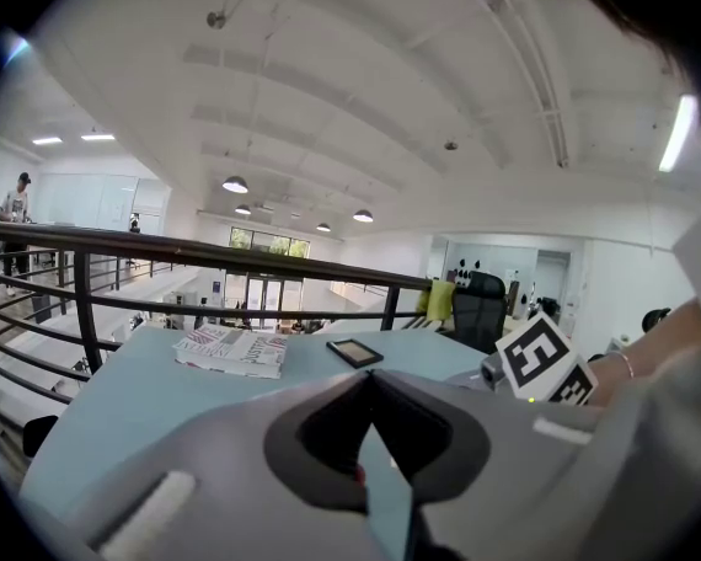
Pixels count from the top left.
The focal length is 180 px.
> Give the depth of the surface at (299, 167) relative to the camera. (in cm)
414.6 cm
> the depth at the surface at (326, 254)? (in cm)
651.0 cm
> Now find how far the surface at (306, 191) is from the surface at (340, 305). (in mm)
3719 mm
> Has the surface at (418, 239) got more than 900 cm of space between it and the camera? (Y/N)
N
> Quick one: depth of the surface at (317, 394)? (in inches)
2.9 in
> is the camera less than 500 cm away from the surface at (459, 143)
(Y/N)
Y
